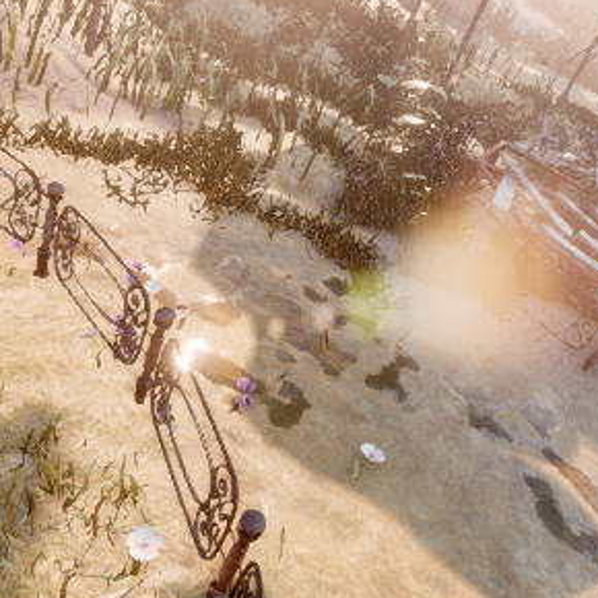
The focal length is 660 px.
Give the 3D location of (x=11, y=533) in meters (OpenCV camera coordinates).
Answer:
(-1.89, 1.54, 4.26)

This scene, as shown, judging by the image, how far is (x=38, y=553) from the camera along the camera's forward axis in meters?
4.24

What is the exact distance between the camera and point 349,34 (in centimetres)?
2111

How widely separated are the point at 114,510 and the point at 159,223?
15.2ft

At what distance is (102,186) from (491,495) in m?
6.10

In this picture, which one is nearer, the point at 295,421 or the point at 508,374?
the point at 295,421

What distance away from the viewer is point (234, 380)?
6.48m

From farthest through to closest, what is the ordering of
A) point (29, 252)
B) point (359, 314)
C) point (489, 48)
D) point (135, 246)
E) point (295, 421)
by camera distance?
1. point (489, 48)
2. point (359, 314)
3. point (135, 246)
4. point (29, 252)
5. point (295, 421)

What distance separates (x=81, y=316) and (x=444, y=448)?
3888mm

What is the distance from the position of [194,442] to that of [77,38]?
10769 mm

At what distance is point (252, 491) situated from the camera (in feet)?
17.5

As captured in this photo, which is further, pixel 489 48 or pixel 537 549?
pixel 489 48

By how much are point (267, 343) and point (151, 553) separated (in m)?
3.36

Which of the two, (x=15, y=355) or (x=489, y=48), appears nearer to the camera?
(x=15, y=355)

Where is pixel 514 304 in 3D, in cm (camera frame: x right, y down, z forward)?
(348, 10, 1067)

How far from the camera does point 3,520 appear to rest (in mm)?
4367

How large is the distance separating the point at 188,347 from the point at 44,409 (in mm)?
1706

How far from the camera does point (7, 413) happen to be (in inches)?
202

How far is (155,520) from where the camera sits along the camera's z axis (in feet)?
15.5

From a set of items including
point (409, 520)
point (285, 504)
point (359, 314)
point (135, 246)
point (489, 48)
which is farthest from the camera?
point (489, 48)

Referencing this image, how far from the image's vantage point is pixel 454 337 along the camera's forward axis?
8.94m

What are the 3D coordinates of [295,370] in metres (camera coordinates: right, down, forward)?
(-0.04, 0.77, 7.01)

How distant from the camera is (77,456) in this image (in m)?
4.97
